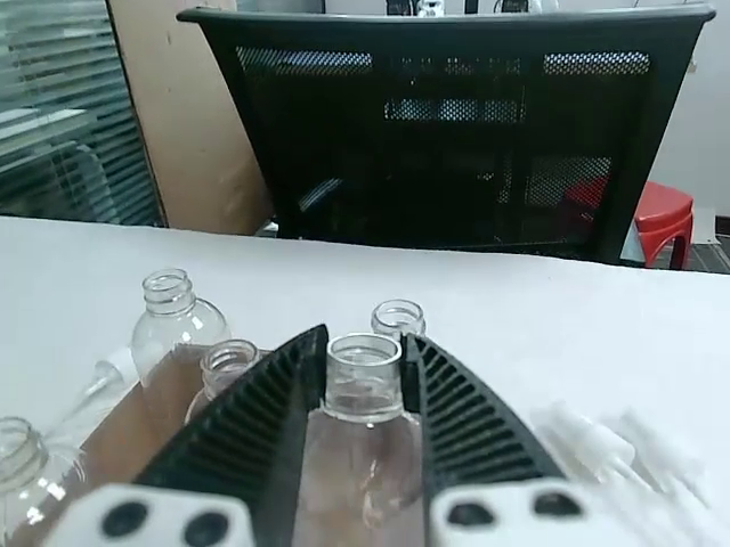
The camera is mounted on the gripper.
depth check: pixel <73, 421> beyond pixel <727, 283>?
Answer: no
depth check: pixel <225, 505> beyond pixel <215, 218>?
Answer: no
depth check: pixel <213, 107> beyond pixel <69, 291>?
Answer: yes
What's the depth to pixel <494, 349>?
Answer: 359 mm
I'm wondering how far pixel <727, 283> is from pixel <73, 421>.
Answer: 494 mm
